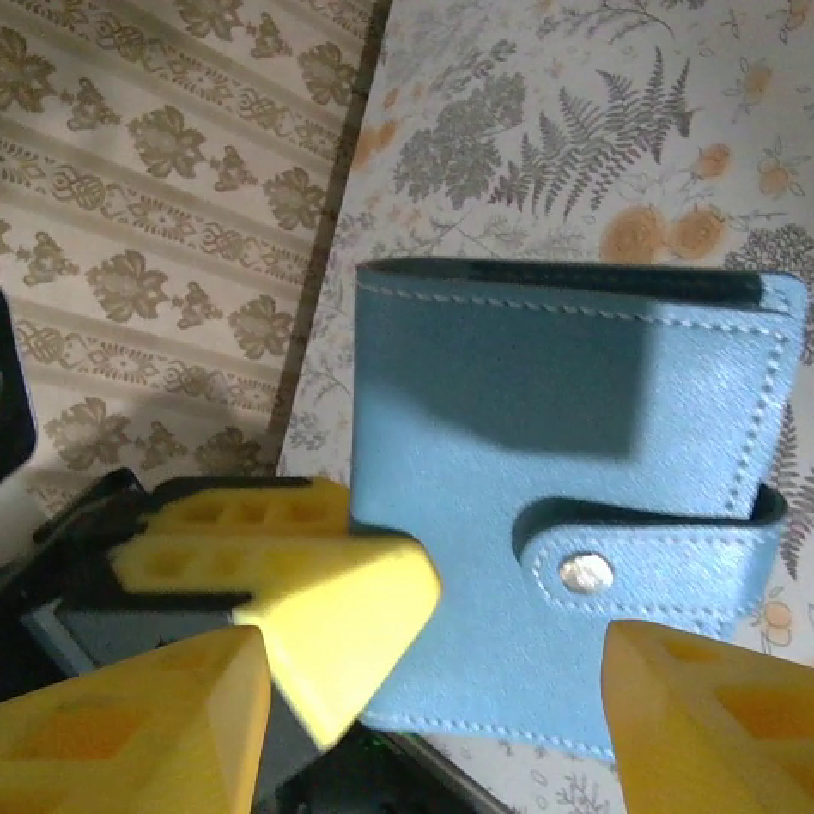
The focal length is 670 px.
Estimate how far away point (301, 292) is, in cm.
72.5
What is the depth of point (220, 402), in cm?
68.2
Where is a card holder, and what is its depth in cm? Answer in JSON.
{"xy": [560, 462], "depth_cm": 12.1}
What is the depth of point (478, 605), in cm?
13.7
